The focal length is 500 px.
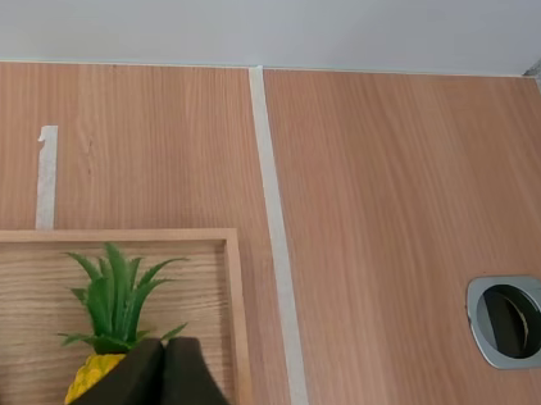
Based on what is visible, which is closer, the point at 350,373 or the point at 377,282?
the point at 350,373

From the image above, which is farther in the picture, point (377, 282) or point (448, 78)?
point (448, 78)

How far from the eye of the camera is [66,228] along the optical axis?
0.33 m

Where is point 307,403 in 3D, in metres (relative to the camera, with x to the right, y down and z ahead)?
(0.024, 0.132, 0.324)

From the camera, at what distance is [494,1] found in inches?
15.68

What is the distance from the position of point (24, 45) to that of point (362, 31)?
0.26 metres

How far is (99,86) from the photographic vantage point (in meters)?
0.39

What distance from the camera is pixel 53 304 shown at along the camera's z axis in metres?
0.30

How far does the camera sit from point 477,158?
439 mm

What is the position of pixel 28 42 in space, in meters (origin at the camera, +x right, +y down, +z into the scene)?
(-0.183, -0.121, 0.365)

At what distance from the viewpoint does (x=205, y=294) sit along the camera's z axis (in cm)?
32.9

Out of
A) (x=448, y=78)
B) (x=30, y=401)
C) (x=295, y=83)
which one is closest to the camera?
(x=30, y=401)

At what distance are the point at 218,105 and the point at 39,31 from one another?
0.475 ft

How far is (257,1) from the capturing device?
362 millimetres

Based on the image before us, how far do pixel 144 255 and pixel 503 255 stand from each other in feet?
0.91

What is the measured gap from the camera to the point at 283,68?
1.420 ft

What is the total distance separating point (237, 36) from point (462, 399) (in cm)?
31.2

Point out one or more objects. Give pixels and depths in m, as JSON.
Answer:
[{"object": "pineapple", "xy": [109, 322], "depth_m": 0.261}]
